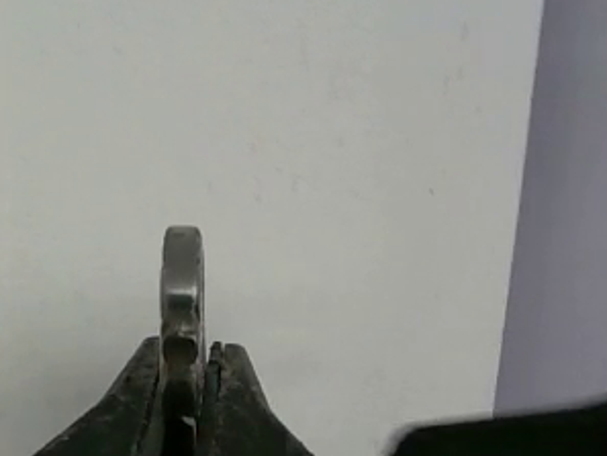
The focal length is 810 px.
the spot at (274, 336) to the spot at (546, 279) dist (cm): 42.1
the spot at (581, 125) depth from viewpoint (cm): 72.7
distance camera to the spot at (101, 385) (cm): 28.1
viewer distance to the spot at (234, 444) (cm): 9.2
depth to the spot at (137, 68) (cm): 28.4
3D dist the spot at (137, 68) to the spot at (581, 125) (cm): 53.6
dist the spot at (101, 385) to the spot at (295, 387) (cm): 13.7
